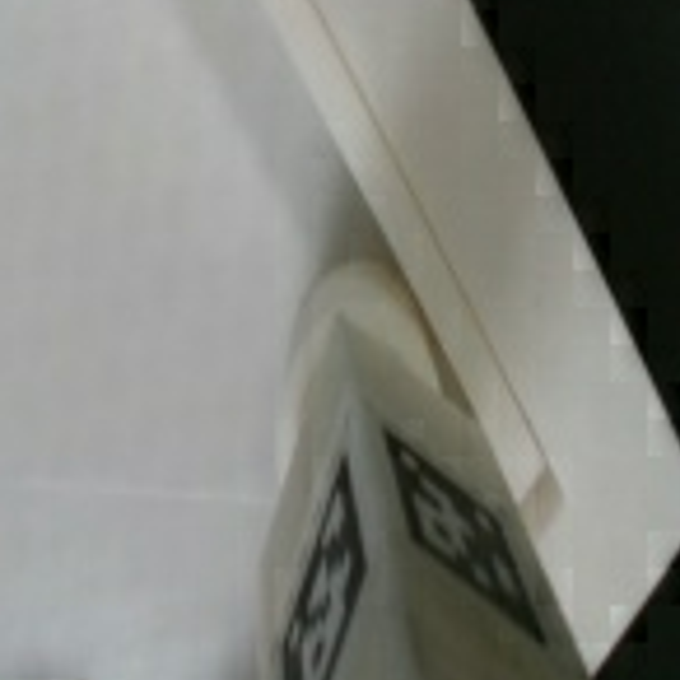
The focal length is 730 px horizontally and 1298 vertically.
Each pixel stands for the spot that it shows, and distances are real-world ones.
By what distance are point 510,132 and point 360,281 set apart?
3.8 centimetres

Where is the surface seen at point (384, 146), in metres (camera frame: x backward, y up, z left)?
(-0.135, 0.020, -0.008)

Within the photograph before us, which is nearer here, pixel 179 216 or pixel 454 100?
pixel 454 100

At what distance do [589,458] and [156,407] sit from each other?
9.3cm

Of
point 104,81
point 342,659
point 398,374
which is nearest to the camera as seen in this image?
point 342,659

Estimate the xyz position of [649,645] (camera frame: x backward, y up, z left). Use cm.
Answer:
(-17.5, -4.1, -7.4)

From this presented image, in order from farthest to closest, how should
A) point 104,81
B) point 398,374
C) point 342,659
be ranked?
1. point 104,81
2. point 398,374
3. point 342,659

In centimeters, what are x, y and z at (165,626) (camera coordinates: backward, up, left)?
(-17.3, -3.8, 4.1)

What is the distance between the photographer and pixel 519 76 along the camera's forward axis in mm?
159

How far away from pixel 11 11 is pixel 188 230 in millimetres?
44

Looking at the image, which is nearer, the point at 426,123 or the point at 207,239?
the point at 426,123

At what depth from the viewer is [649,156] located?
0.162 m

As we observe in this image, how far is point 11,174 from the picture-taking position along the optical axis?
16.1 centimetres

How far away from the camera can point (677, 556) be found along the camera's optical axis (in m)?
0.172

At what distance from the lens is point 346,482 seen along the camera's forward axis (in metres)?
0.099

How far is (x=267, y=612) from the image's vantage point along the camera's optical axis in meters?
0.103

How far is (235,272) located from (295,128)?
22 mm

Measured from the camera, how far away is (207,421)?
0.548 ft

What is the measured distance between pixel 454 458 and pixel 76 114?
3.77 inches

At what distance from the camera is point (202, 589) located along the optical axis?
172 mm

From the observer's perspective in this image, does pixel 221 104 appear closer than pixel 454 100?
No

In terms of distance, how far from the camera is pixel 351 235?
0.529ft

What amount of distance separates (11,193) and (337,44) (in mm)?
76
